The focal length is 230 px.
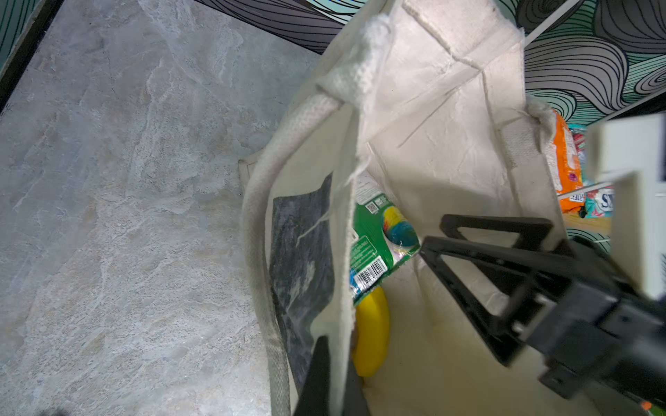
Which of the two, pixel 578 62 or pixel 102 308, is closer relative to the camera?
pixel 102 308

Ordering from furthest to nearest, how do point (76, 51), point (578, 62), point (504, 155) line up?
point (578, 62), point (76, 51), point (504, 155)

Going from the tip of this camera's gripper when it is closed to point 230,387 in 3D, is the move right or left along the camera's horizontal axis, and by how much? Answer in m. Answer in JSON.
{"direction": "left", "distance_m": 0.111}

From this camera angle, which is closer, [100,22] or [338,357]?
[338,357]

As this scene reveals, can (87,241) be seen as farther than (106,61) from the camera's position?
No

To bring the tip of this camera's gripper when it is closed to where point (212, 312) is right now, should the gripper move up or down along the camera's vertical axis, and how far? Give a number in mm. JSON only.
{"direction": "down", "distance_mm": 60}

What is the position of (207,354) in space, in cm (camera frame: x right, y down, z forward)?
(-13.7, 15.1, 26.4)

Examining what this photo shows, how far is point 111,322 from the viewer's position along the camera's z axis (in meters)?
0.240

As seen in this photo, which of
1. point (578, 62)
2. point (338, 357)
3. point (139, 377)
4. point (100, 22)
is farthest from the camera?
point (578, 62)

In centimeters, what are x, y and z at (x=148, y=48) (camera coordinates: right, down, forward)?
(-25.6, -21.9, 33.3)

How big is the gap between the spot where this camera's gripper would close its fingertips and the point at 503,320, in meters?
0.126

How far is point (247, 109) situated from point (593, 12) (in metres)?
0.663

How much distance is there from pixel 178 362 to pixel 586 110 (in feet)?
3.422

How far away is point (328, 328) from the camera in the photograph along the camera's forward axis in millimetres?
75

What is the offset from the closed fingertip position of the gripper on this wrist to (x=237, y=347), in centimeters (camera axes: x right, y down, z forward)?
(-10.7, 9.9, 18.4)

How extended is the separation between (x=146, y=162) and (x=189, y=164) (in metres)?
0.046

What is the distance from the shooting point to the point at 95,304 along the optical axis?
239mm

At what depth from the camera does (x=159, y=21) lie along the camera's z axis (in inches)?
13.78

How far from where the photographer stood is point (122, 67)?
31.2 cm

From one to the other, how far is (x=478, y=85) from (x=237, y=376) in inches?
14.37

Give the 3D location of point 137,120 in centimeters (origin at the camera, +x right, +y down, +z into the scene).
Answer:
(-24.6, -11.1, 30.1)

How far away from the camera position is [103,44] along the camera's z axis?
12.22 inches

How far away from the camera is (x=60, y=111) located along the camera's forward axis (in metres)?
0.272

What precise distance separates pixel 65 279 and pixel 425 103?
0.389m

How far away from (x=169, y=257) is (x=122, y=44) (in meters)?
0.287

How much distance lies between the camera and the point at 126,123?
295 millimetres

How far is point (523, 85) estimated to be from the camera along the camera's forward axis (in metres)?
0.182
